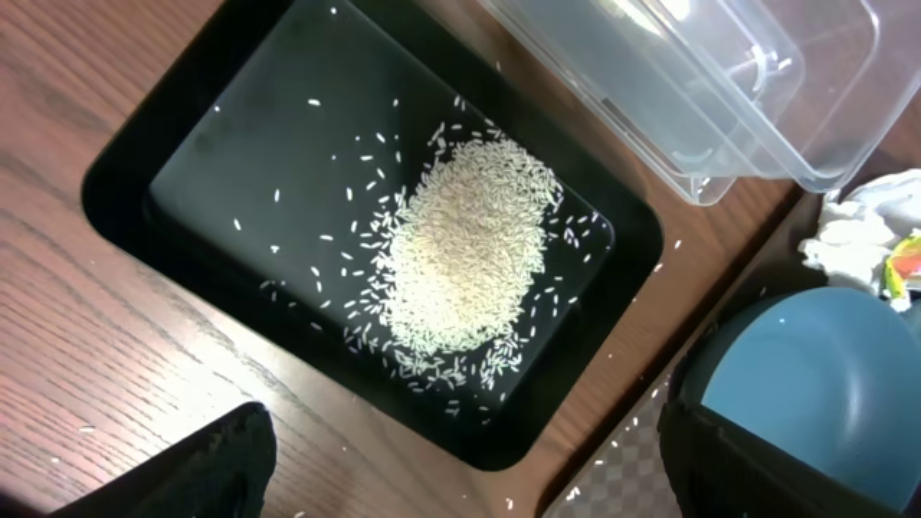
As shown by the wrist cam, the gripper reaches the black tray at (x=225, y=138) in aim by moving up.
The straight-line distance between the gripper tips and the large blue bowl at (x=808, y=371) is 382 mm.
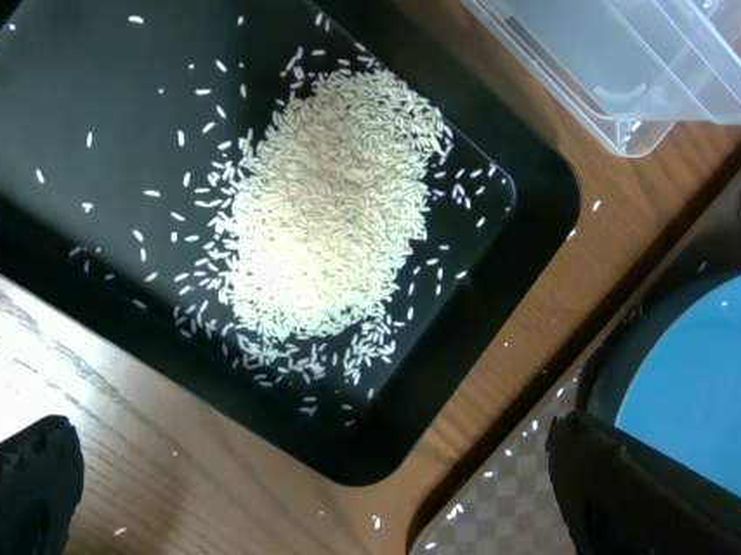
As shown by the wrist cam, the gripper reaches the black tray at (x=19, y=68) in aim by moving up.
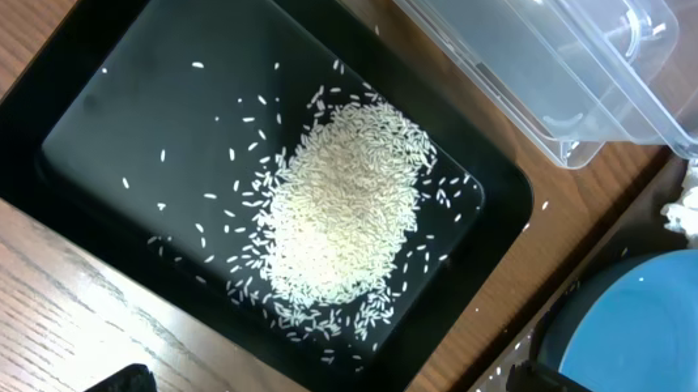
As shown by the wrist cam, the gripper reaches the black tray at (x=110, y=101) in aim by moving up.
